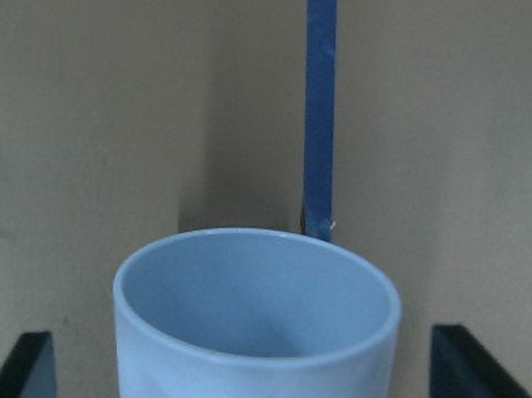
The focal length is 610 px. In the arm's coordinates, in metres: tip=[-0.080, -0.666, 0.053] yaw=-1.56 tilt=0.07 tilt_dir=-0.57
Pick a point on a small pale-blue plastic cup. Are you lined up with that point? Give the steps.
Small pale-blue plastic cup: at (252, 330)
Going straight down, the gripper lands at: (237, 339)
Gap right in the picture ≈ 0.009 m
Gap up in the picture ≈ -0.012 m
Picture right, in the arm's axes = (cos(yaw), sin(yaw)) = (cos(-1.56), sin(-1.56)) = (0.011, -1.000)
Picture up, in the arm's axes = (-sin(yaw), cos(yaw)) = (1.000, 0.011)
Move = gap right × picture right + gap up × picture up = 0.009 × (0.011, -1.000) + (-0.012) × (1.000, 0.011) = (-0.012, -0.009) m
Goal = tip + move = (-0.080, -0.666) + (-0.012, -0.009) = (-0.092, -0.675) m
Length of the move = √((-0.012)² + (-0.009)²) = 0.015 m
Lined up (within 0.02 m)? 0.015 < 0.02, so yes
